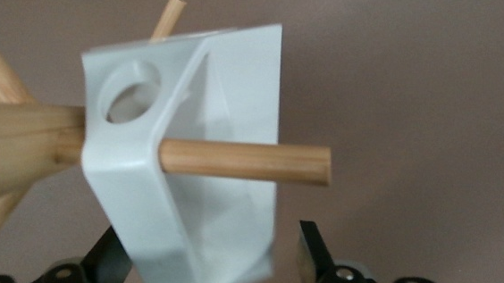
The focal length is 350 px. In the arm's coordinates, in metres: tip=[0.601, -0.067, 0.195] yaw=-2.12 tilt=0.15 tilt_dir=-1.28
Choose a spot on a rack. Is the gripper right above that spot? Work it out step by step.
Rack: pixel (0, 138)
Spot straight below the gripper: (214, 247)
Gap right in the image ≈ -0.048 m
Gap up in the image ≈ 0.056 m
Image right, in the arm's axes = (cos(yaw), sin(yaw)) = (cos(-2.12), sin(-2.12)) = (-0.522, -0.853)
Image up, in the arm's axes = (-sin(yaw), cos(yaw)) = (0.853, -0.522)
Move = gap right × image right + gap up × image up = -0.048 × (-0.522, -0.853) + 0.056 × (0.853, -0.522) = (0.073, 0.012) m
Goal = tip + move = (0.601, -0.067) + (0.073, 0.012) = (0.674, -0.055) m
Length of the move = √(0.073² + 0.012²) = 0.074 m
Lined up (within 0.02 m)? 0.074 ≥ 0.02, so no
